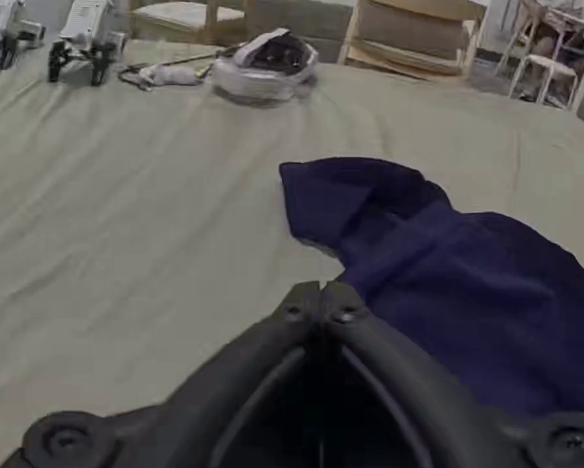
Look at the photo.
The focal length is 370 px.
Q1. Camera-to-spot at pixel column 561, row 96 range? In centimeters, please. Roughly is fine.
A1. Roughly 238 cm.

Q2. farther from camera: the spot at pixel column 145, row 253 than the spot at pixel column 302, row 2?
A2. Nope.

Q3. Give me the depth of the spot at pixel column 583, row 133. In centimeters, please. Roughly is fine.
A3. Roughly 82 cm.

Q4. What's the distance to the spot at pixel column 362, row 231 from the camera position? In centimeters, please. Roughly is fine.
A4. Roughly 43 cm.

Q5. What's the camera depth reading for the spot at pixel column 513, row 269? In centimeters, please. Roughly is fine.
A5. Roughly 37 cm.

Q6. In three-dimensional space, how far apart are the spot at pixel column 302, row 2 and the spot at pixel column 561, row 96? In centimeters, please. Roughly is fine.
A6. Roughly 230 cm.

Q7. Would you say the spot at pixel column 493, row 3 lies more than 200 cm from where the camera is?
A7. Yep.

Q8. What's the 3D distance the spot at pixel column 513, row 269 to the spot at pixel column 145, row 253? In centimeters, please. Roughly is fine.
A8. Roughly 40 cm.

